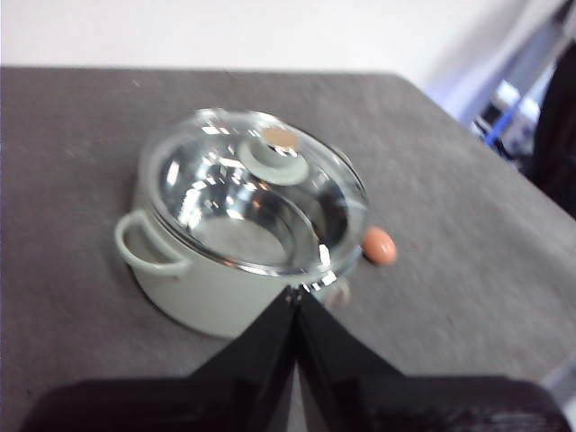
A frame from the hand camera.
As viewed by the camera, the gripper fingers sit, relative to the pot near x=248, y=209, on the right.
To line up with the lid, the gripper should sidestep left.
